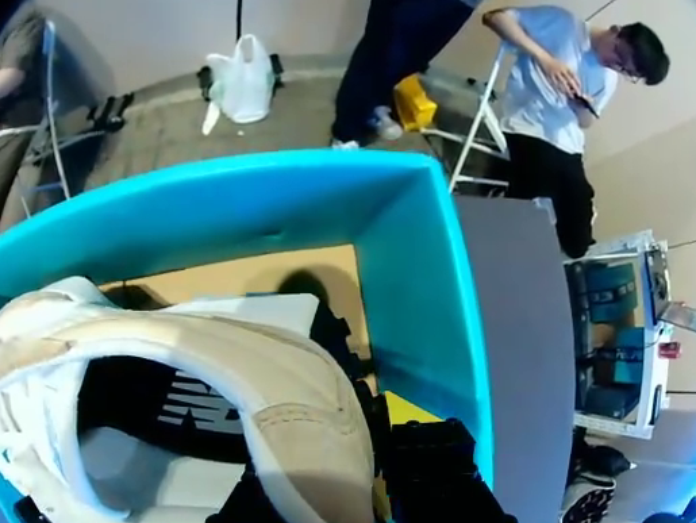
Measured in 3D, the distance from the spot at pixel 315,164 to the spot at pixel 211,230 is 80 millimeters.
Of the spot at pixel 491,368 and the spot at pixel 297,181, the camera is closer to the spot at pixel 297,181.
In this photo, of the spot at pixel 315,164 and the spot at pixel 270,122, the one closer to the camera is the spot at pixel 315,164.
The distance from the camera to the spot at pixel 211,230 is 152 millimeters.
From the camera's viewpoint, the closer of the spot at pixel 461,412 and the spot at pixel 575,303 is the spot at pixel 461,412.
